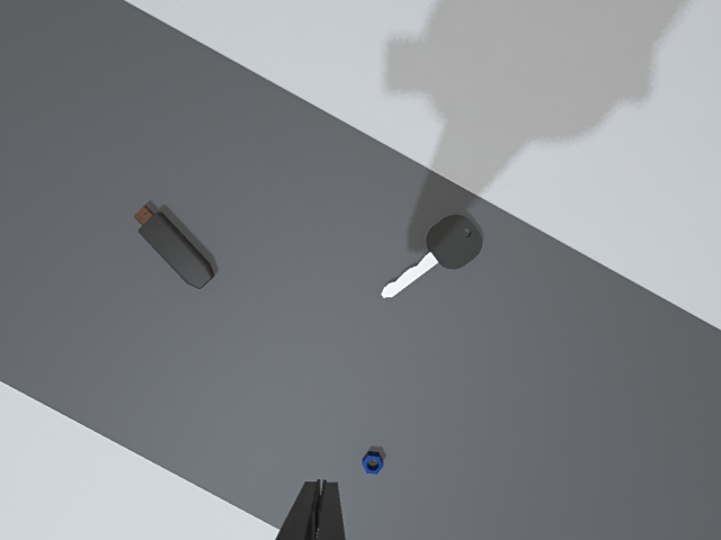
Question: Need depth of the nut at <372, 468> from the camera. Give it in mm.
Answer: 233 mm.

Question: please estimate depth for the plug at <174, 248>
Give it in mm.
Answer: 220 mm.

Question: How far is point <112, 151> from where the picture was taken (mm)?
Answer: 223 mm.

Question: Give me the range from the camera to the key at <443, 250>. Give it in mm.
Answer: 218 mm.

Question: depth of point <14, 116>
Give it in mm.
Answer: 223 mm.

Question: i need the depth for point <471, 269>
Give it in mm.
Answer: 222 mm.

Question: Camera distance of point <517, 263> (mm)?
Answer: 221 mm.

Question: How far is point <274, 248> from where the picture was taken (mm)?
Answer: 225 mm.

